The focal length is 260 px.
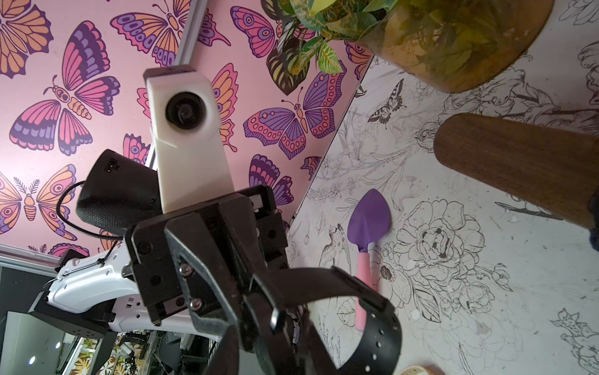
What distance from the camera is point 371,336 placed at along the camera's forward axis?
0.356 feet

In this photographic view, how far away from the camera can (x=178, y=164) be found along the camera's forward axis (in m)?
0.15

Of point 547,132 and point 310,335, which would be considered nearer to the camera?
point 310,335

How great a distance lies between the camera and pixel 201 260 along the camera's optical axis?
0.12 meters

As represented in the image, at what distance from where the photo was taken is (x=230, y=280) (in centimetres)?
10.8

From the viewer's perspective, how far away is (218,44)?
0.58 meters

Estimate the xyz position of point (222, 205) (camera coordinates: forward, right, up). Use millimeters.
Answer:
(150, -47, -10)

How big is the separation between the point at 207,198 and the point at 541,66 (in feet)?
1.21

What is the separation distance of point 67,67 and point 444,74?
0.72m

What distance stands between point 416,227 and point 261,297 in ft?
1.07

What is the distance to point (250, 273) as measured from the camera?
110mm

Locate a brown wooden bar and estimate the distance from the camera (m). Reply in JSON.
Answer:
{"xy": [523, 167], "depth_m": 0.210}

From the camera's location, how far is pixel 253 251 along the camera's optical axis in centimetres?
12.0

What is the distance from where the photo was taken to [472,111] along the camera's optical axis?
361mm

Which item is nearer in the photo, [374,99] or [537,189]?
[537,189]

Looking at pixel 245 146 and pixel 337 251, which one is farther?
pixel 245 146

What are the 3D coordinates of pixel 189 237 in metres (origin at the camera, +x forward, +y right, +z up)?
(0.129, -0.058, -0.025)

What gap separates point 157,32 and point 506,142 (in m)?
0.64
